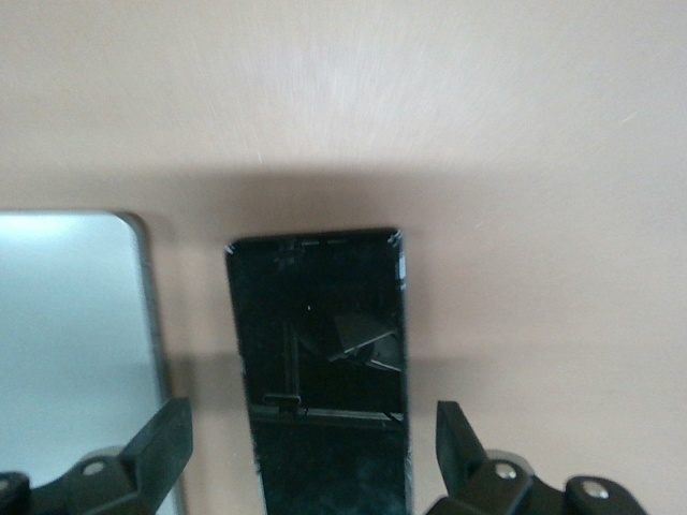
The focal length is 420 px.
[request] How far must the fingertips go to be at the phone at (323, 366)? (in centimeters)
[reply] about 1.7 centimeters
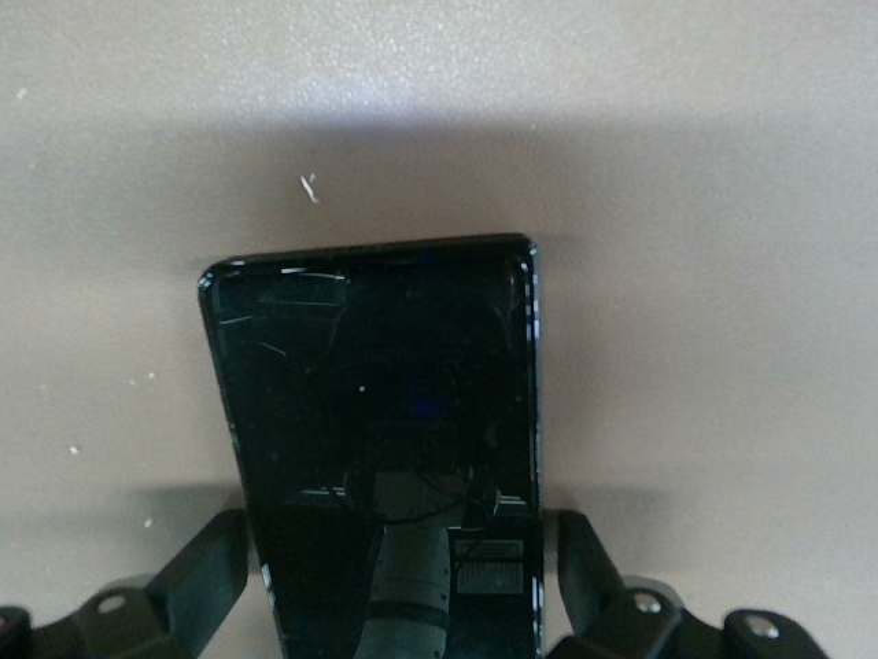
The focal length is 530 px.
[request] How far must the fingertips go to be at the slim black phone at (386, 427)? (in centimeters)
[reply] about 6.1 centimeters
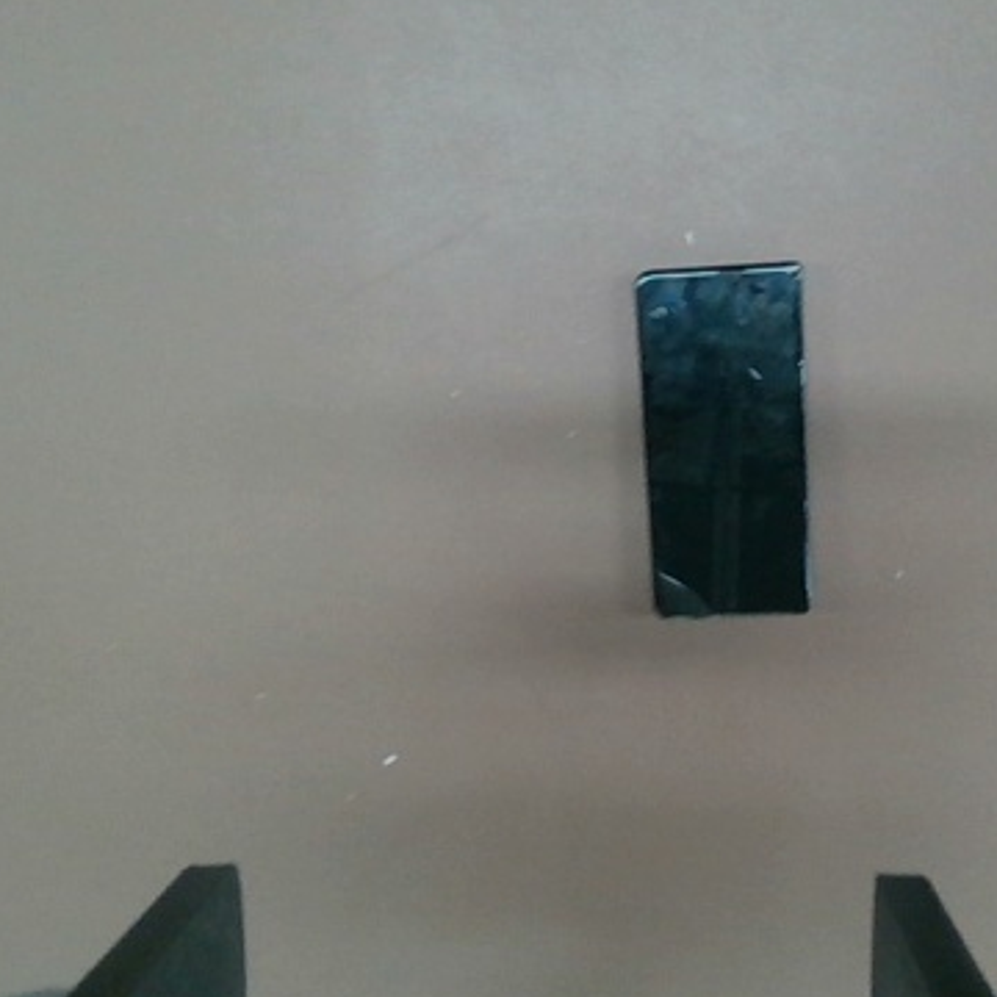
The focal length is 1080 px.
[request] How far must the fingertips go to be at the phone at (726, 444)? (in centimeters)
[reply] about 32.4 centimeters
